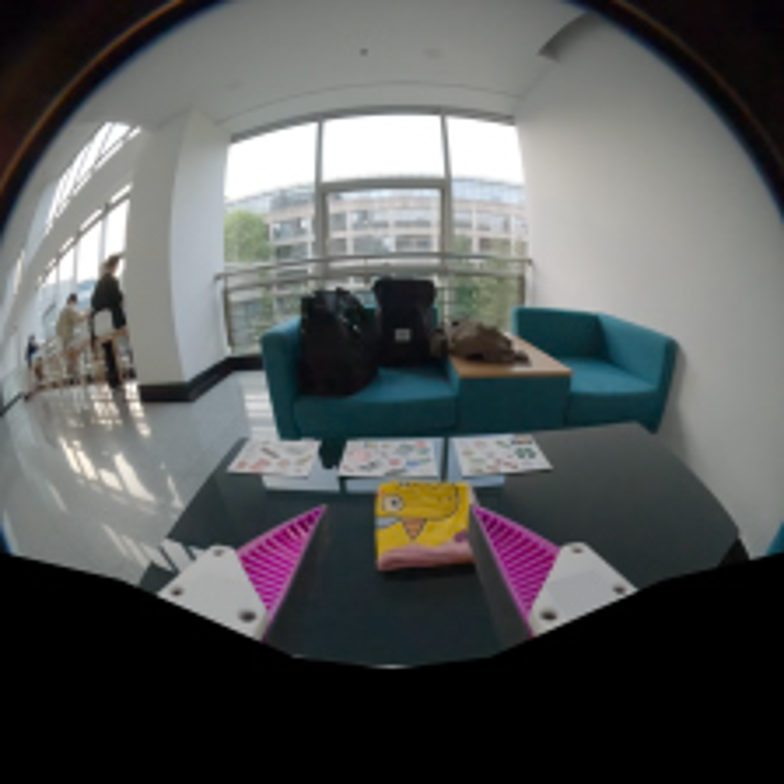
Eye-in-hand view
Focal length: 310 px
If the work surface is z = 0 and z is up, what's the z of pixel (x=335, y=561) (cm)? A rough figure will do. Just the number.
0
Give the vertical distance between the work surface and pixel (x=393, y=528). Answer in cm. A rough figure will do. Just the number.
3
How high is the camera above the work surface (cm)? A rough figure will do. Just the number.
40
